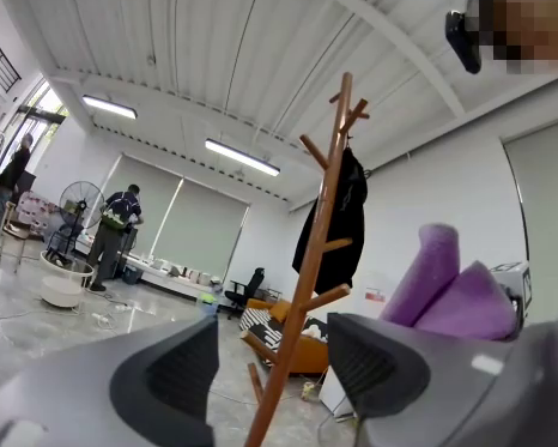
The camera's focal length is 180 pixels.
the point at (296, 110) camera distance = 194 centimeters
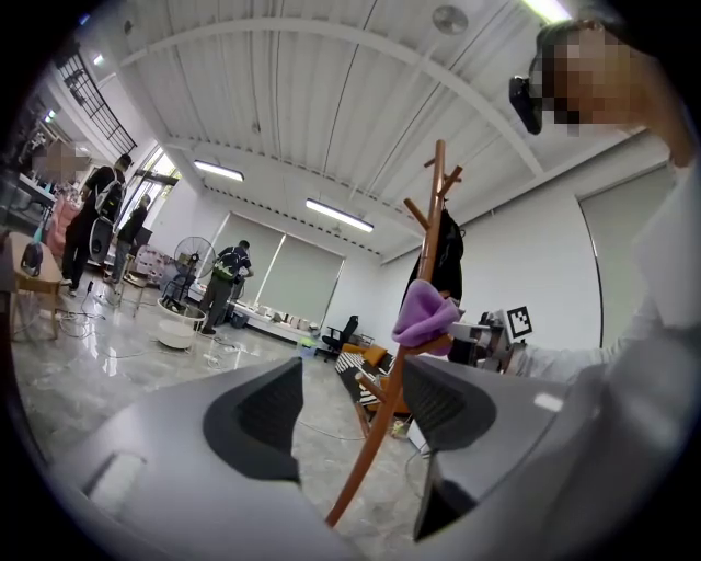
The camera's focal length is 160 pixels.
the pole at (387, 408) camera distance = 27 centimeters
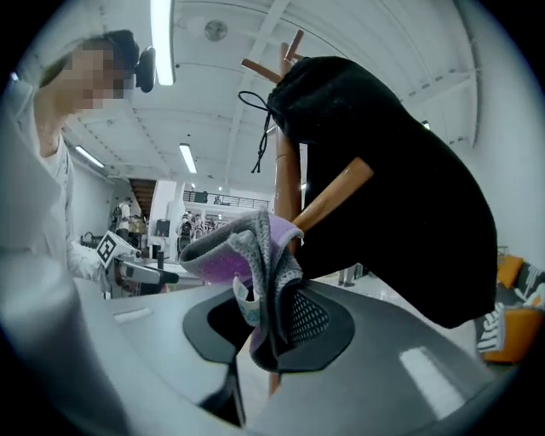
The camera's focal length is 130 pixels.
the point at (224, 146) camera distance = 245 centimeters
